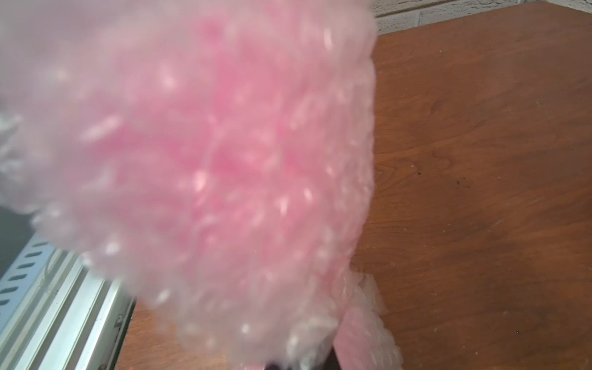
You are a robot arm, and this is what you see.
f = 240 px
**The spot at pixel (456, 152) and the spot at pixel (545, 19): which of them is farther from the lens?**
spot at pixel (545, 19)

**Depth check: is the spot at pixel (543, 196) in front of the spot at pixel (413, 106) from the camera's point of view?**
Yes.

**how far behind the spot at pixel (514, 352), depth-wise, is the spot at pixel (556, 93)? I need it in cm.**
11.5

